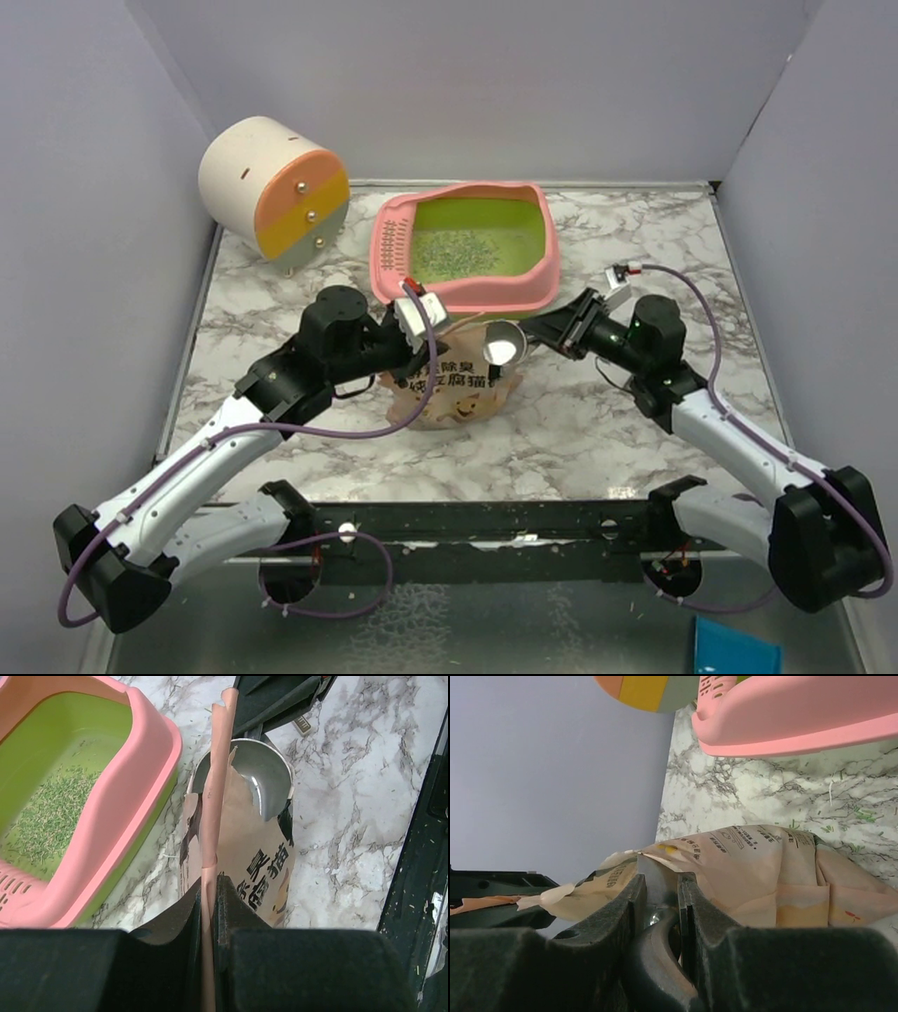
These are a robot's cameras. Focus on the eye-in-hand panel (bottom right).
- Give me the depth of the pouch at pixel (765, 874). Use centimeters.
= 20.6
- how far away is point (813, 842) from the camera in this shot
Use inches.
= 9.8
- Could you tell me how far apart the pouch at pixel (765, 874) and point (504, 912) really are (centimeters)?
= 22.8
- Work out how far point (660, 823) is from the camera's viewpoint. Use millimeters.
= 767
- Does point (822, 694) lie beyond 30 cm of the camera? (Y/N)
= N.
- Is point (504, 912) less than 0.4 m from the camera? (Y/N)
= Y.
